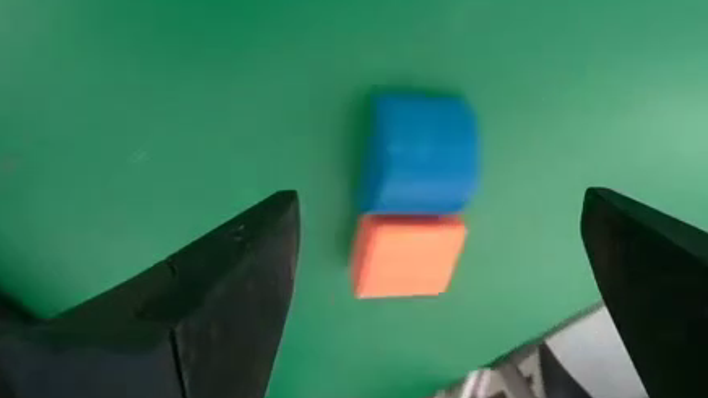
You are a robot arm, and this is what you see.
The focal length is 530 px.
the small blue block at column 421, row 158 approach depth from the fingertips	50 mm
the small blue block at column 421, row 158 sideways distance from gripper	Left: 1 mm
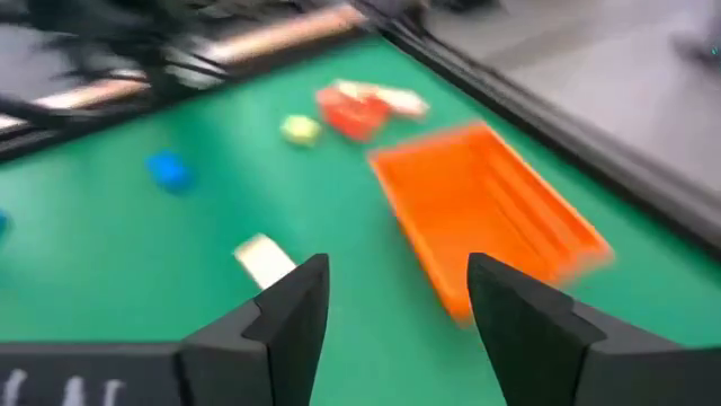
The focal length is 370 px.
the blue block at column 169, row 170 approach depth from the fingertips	289 mm
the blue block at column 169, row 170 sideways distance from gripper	Left: 221 mm
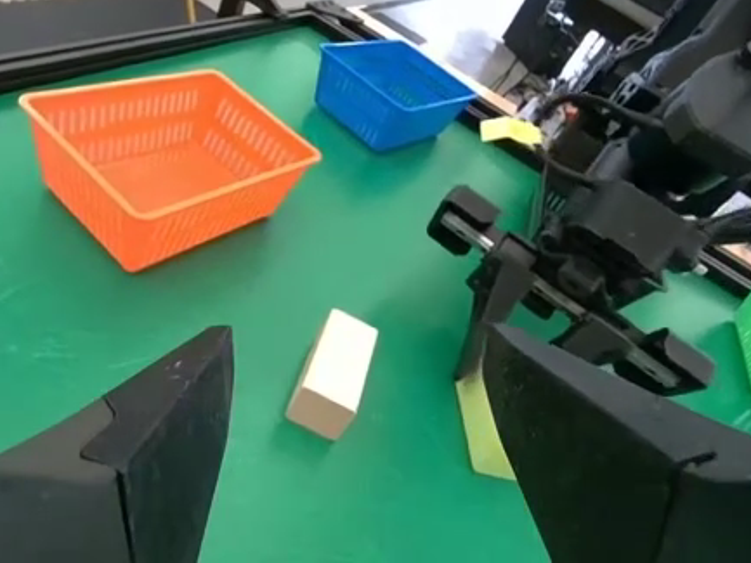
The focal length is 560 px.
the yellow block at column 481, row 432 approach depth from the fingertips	178 mm
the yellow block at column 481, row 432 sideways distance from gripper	Right: 92 mm
